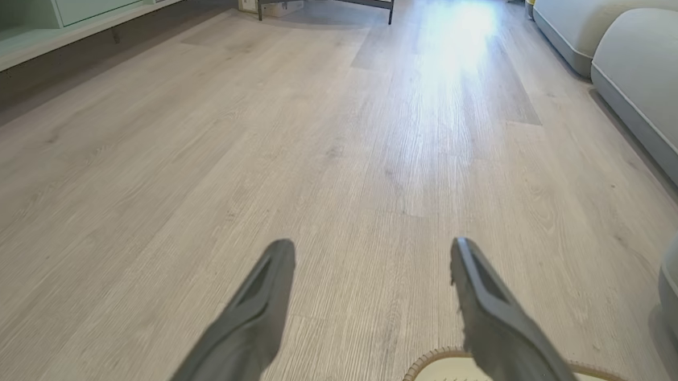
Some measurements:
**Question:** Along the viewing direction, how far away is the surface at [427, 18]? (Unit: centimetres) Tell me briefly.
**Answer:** Close to 243 cm.

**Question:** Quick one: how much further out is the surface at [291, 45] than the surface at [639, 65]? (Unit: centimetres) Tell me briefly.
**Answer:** The surface at [291, 45] is farther by 64 cm.

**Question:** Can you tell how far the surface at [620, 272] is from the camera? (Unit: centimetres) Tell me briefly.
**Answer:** 75 cm, roughly.

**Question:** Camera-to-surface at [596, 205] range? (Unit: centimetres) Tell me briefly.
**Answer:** Depth: 93 cm.

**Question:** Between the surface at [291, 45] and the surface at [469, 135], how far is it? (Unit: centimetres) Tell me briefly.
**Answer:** Roughly 99 cm in a straight line.

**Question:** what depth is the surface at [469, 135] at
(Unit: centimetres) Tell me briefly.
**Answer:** The camera is 121 cm from the surface at [469, 135].

